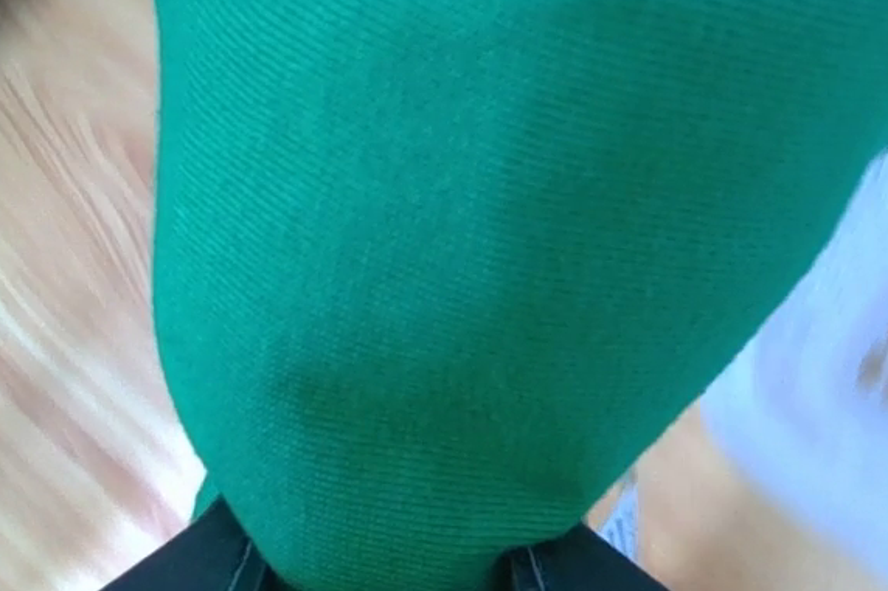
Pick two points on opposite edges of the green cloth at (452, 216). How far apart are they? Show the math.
True span ≈ 7.3 cm
Endpoints: (160, 25), (707, 382)
Apparent span = √((707 − 160)² + (382 − 25)²) = 653 px
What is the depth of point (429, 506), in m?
0.100
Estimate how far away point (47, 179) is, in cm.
43.6
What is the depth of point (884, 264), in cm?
33.4
